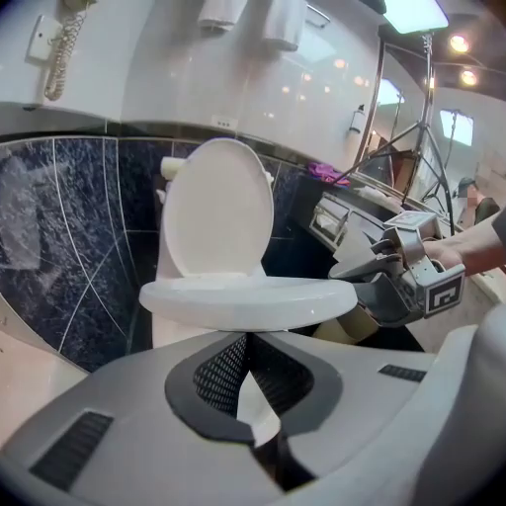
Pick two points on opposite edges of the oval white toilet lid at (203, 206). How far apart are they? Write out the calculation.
True span: about 34.1 cm
Opposite edges: (164, 208), (272, 205)
Span in pixels = sqrt((272 - 164)^2 + (208 - 205)^2) = 108 px
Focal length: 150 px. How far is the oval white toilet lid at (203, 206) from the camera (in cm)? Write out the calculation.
Depth = focal length * true span / span in pixels = 150 * 34.1 / 108 = 47.4 cm
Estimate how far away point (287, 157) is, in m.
0.616
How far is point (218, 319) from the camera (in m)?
0.096
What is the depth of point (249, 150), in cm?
40.3
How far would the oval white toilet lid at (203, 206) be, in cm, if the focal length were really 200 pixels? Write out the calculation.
Depth = focal length * true span / span in pixels = 200 * 34.1 / 108 = 63.1 cm
